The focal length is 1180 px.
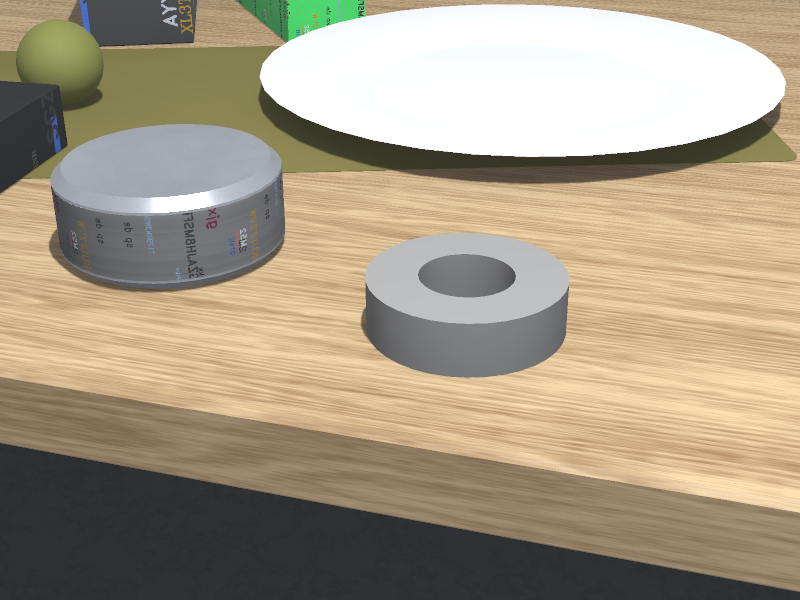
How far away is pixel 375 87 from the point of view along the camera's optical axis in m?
0.614

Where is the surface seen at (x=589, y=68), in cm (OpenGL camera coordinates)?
(10.4, 12.7, -64.3)

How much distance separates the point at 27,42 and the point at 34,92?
67 millimetres

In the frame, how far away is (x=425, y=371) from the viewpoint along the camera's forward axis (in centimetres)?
36.7

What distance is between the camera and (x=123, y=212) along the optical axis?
0.402 meters

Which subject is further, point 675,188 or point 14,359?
point 675,188

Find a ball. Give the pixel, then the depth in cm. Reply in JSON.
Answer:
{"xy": [61, 59], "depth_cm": 57.6}

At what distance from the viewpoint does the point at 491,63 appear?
25.68 inches

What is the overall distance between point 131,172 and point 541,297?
0.519ft

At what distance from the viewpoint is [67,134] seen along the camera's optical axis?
0.565 meters

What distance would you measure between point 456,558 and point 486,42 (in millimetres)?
1072

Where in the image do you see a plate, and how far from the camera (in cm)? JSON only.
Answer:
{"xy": [522, 80], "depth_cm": 62.4}

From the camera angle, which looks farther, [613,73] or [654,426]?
[613,73]

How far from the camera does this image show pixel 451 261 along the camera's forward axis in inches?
15.74

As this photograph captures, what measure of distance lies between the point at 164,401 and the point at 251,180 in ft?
0.326

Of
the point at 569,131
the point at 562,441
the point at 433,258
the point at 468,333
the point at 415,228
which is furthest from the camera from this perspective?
the point at 569,131

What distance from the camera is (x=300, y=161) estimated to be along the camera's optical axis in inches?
20.88

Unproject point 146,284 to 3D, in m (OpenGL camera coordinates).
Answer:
(-0.090, 0.005, -0.415)

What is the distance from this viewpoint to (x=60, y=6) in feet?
2.607
